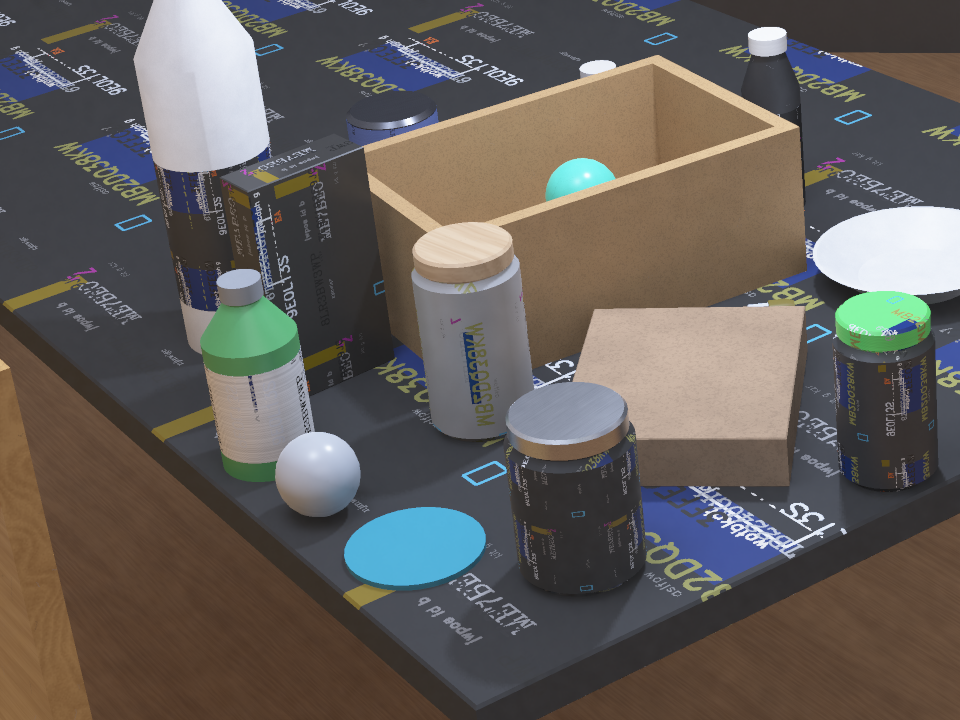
depth of the spot at (325, 513)
I need it in metres.
1.58m.
depth of the bottle at pixel (254, 378)
I need it in metres.
1.61m.
depth of the spot at (429, 528)
I need it in metres.
1.56m.
